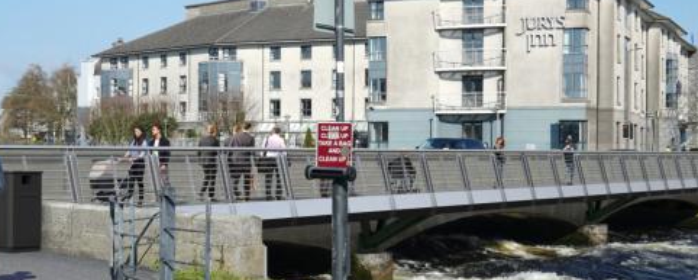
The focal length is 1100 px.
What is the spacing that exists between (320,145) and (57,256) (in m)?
5.94

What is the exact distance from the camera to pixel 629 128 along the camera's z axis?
76.7m

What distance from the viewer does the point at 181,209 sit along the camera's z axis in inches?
665

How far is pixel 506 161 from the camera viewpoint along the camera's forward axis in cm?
2850

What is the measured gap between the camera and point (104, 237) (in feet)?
49.2

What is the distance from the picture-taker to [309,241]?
20.4m

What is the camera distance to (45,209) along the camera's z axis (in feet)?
52.9

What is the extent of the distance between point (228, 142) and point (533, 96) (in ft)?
166

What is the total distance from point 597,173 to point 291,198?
16.9 m

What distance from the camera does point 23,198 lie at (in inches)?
624

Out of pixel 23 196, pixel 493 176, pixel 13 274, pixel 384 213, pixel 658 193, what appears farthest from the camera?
pixel 658 193

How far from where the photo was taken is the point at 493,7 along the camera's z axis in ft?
239

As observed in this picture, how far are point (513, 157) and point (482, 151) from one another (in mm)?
2315

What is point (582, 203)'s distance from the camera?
3369cm

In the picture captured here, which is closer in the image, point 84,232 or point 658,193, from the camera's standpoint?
point 84,232

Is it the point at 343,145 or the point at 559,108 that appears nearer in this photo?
the point at 343,145

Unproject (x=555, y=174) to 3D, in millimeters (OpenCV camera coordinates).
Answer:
(5638, 953, 30330)

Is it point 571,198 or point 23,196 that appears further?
point 571,198

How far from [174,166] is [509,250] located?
12708 millimetres

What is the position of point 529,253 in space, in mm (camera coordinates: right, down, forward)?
(5026, 3153, 30877)

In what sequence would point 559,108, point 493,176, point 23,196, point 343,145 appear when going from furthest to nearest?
point 559,108 → point 493,176 → point 23,196 → point 343,145

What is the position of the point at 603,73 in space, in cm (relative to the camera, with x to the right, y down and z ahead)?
(1647, -431, 7218)

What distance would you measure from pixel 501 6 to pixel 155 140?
53.3m
